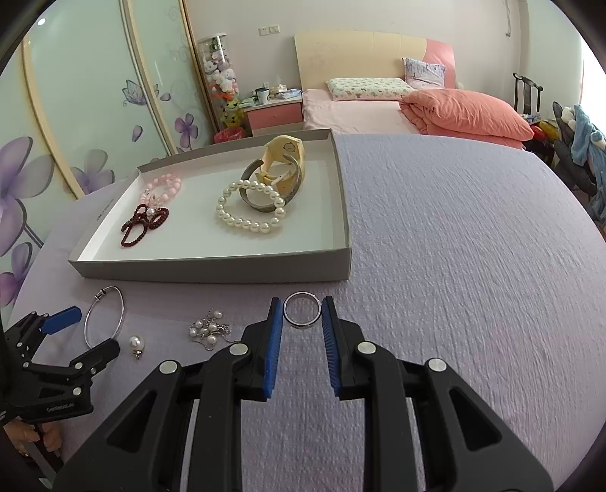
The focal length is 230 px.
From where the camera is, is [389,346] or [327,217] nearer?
[389,346]

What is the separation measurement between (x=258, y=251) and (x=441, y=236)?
159 mm

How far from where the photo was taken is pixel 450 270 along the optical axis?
0.156 m

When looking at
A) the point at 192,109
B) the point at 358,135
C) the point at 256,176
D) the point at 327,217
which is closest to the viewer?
the point at 327,217

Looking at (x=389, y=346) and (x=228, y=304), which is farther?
(x=228, y=304)

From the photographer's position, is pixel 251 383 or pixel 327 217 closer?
pixel 251 383

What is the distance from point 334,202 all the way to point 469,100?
46.83 inches

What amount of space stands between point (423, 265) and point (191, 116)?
1998 millimetres

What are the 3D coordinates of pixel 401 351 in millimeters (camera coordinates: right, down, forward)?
(61, 65, 125)

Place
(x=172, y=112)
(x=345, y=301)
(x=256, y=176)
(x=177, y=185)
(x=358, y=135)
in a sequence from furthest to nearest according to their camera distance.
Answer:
1. (x=172, y=112)
2. (x=358, y=135)
3. (x=177, y=185)
4. (x=256, y=176)
5. (x=345, y=301)

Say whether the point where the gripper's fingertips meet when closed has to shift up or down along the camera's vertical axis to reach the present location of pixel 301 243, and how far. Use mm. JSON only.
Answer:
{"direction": "up", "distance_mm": 38}

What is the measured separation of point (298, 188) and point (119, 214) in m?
0.284

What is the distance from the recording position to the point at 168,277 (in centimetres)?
17.2

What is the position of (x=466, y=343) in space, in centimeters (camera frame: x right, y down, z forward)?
(10.9, 6.5, 11.7)

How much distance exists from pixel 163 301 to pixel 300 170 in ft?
0.581

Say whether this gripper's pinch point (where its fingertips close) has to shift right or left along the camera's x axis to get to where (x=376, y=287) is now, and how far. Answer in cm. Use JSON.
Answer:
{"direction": "right", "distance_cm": 5.1}

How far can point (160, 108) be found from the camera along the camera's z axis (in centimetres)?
109.5

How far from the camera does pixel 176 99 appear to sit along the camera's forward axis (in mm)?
1291

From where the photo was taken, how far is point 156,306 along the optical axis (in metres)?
0.168

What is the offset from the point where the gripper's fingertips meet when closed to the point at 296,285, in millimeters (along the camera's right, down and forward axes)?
(-5, -8, 37)

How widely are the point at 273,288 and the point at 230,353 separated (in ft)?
0.311

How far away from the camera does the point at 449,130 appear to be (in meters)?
0.845

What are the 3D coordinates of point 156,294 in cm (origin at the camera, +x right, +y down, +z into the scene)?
(-13.0, 4.3, 17.6)

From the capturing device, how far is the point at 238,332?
0.485 feet

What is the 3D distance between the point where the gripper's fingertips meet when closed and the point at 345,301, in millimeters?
38

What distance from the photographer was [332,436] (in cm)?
9.7

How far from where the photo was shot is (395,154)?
28.0cm
